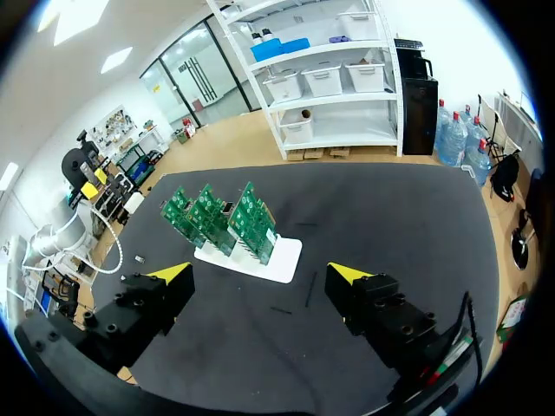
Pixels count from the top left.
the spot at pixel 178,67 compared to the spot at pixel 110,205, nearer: The spot at pixel 110,205.
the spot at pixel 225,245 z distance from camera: 0.3 m.
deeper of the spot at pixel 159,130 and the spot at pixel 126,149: The spot at pixel 159,130.
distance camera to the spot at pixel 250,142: 2.3 m.
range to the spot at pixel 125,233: 0.6 m.
